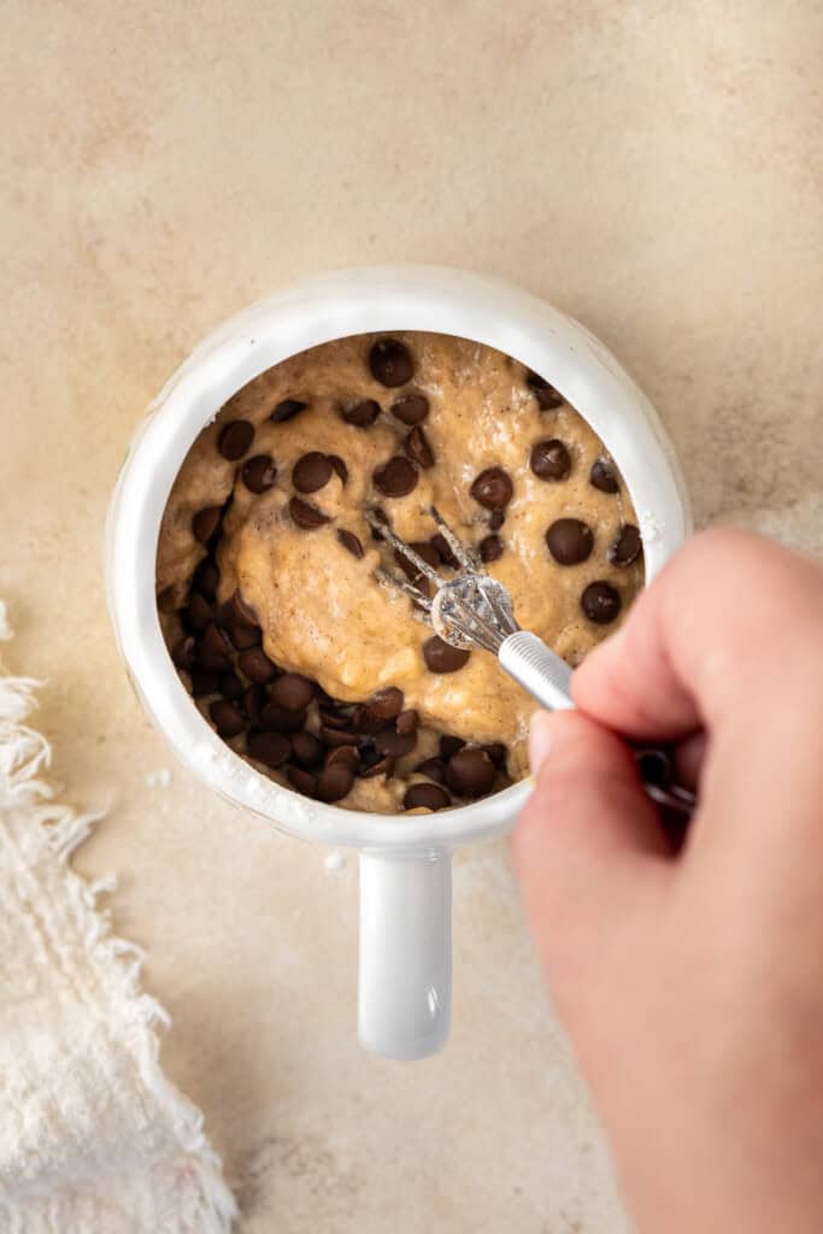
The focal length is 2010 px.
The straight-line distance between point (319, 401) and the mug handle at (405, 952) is 9.9 cm.
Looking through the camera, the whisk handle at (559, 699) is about 28.4 cm away.
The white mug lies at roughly 34.4 cm from the camera.
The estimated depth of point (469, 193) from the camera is 38.9 cm.
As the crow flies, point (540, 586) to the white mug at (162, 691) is 7.1 cm.
